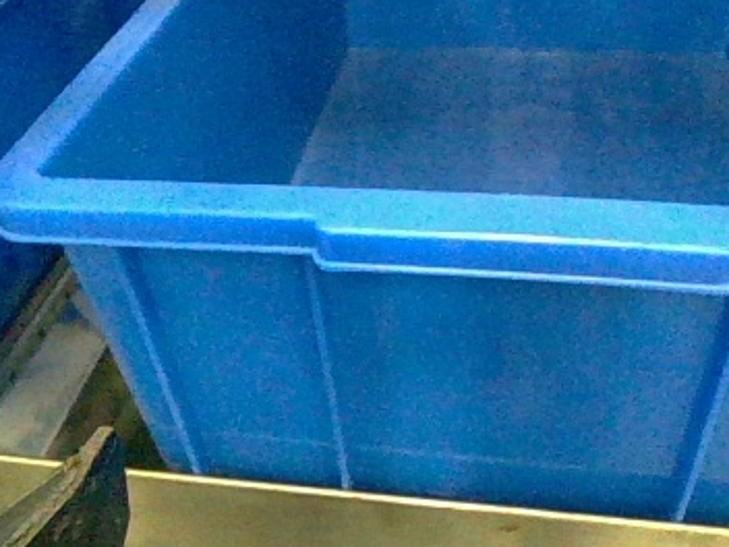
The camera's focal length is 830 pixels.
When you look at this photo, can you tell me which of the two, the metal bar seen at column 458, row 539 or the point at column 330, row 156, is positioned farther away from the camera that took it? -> The point at column 330, row 156.
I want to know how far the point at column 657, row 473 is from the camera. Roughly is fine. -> Approx. 31 cm.
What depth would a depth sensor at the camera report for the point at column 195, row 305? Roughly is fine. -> Approx. 29 cm.
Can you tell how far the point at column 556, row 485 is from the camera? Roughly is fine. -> Approx. 33 cm.
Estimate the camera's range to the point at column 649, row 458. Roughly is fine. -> Approx. 30 cm.
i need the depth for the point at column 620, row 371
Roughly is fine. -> Approx. 27 cm.
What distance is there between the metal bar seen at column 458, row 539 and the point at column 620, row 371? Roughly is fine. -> Approx. 10 cm.
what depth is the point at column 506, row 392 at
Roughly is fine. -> Approx. 29 cm.
